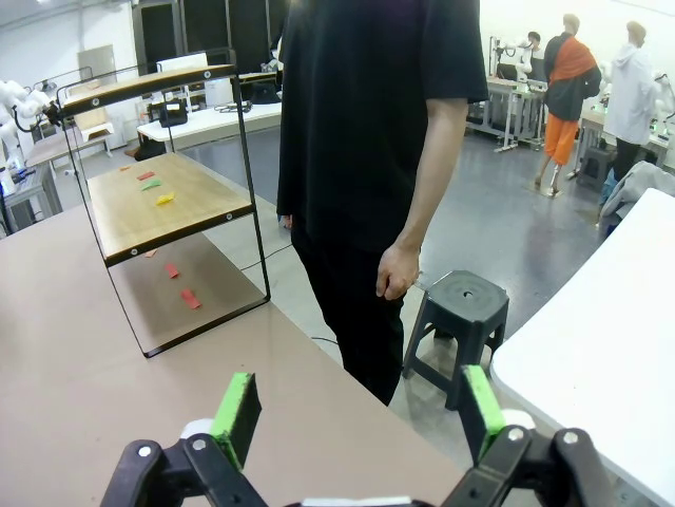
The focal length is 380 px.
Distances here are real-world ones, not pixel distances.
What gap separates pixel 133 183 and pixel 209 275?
22.2 cm

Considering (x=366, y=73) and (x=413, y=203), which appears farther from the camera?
(x=413, y=203)

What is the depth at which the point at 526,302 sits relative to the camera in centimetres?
188.1

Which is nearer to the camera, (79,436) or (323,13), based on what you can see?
(79,436)

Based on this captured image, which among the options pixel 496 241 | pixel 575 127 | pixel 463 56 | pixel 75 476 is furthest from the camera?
pixel 575 127

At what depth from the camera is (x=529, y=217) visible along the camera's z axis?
2.717 m

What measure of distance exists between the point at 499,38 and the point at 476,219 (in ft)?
10.808

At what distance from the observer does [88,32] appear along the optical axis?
147.42 inches

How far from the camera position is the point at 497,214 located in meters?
2.742

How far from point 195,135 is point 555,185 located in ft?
9.955

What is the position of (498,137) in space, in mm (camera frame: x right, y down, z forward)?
(2182, -1702, 4655)

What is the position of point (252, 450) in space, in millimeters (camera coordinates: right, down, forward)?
(-91, 199, 365)

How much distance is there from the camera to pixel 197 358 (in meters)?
0.478

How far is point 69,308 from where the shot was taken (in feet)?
1.858

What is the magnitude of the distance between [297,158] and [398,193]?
0.228 m

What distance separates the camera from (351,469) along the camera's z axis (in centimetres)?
34.6

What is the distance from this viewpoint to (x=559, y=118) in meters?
2.741

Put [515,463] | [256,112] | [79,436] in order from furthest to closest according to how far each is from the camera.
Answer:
[256,112]
[79,436]
[515,463]

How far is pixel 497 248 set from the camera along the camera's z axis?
234.6 centimetres

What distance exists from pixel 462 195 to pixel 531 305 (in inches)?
56.39

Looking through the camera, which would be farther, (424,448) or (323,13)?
(323,13)

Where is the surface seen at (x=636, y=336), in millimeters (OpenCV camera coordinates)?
(472, 115, 459)

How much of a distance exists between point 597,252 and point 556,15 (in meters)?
4.784
